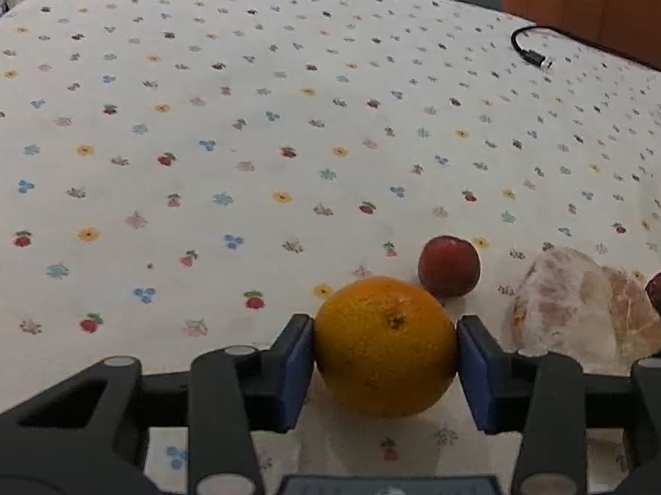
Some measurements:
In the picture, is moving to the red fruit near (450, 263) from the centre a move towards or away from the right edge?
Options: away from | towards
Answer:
towards
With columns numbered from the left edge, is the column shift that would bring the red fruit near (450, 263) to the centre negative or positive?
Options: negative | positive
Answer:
negative
